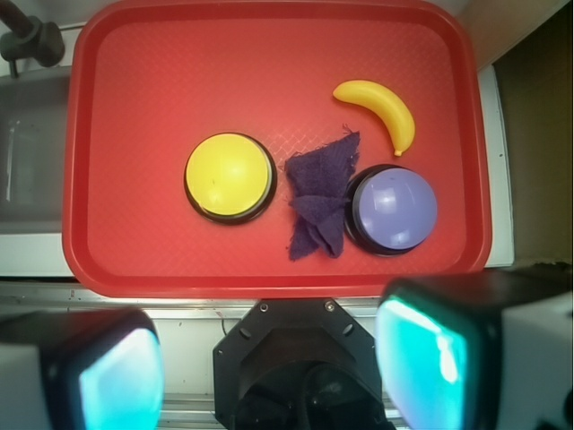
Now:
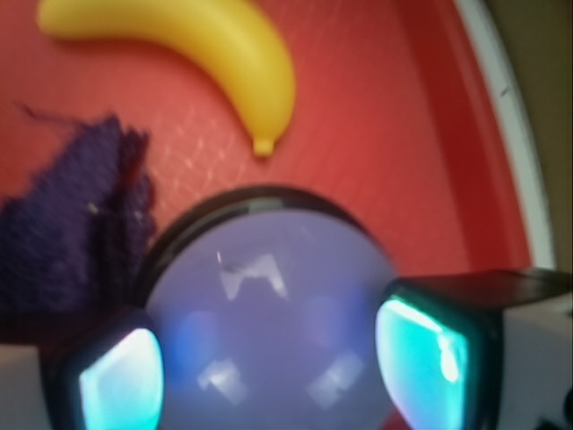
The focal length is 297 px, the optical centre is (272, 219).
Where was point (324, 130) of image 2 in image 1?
[418, 152]
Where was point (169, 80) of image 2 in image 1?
[370, 123]
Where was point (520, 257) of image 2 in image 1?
[486, 216]
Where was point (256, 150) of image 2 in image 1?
[395, 153]
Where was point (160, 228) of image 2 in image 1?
[356, 171]
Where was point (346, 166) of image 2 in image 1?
[424, 167]
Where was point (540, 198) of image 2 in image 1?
[510, 205]
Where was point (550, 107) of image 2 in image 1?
[520, 164]
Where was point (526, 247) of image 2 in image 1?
[489, 213]
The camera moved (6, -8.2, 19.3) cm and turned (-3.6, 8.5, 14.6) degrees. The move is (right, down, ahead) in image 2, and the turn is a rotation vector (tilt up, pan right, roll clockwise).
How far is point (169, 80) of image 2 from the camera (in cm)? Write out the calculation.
Match in image 1: (370, 123)
Lens distortion: small
Corrected for the turn = (370, 123) rotated by (3.6, -8.5, -14.6) degrees = (296, 89)
Parallax in x = 296 - 169 = 127 px
Pixels from centre = 296 - 272 = 24 px
Depth = (focal length * move right - pixels from centre * move ahead) / parallax = (297 * 6 - 24 * 19.3) / 127 = (1782 - 463.2) / 127 = 1318.8 / 127 = 10.4 cm
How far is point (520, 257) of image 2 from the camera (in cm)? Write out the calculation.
Match in image 1: (486, 216)
Lens distortion: too large to triangulate
Estimated depth ~ 10.5 cm
